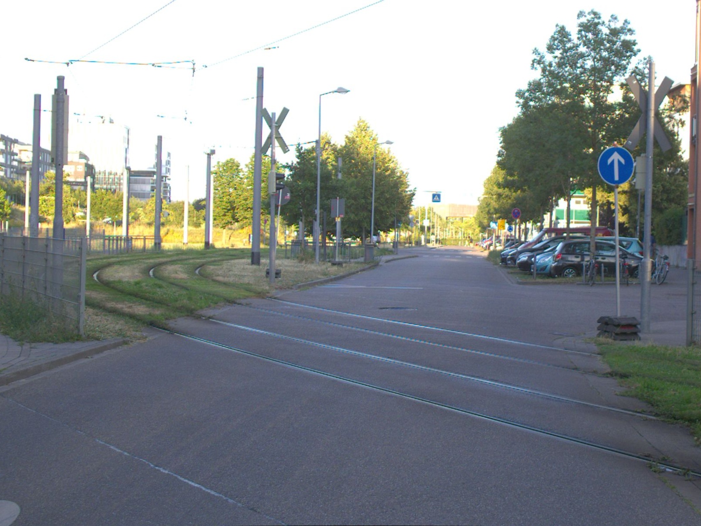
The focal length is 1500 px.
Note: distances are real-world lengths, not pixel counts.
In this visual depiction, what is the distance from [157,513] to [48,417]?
4.11 meters

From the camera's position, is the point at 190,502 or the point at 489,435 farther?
the point at 489,435

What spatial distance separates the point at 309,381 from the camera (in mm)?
15430

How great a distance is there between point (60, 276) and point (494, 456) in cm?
1233

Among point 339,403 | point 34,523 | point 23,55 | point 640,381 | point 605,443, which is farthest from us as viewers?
point 23,55

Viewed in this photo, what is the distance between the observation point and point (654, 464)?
1028cm

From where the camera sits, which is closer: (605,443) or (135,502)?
(135,502)

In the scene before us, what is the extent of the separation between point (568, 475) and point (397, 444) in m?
1.63

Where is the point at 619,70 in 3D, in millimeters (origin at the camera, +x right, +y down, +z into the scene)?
(8764, -6240, 48948)

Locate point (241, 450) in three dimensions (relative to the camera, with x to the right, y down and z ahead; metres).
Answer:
(-0.76, 1.30, 10.45)

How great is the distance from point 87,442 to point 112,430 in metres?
0.59

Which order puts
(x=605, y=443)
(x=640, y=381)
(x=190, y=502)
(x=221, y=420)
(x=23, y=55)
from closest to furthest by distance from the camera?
(x=190, y=502)
(x=605, y=443)
(x=221, y=420)
(x=640, y=381)
(x=23, y=55)

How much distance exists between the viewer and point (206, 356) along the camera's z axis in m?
17.9

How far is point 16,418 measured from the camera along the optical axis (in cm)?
1211

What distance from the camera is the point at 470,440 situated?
36.8 ft

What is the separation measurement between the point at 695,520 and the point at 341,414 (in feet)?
15.9

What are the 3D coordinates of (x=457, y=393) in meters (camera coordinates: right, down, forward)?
(1.04, 1.25, 14.53)

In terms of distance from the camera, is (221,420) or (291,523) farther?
(221,420)

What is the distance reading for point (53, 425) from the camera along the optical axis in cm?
1174

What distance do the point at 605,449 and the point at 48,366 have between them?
22.5 feet

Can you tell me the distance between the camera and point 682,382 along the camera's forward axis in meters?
15.6

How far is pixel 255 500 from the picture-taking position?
8591 millimetres

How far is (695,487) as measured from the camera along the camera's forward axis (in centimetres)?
928
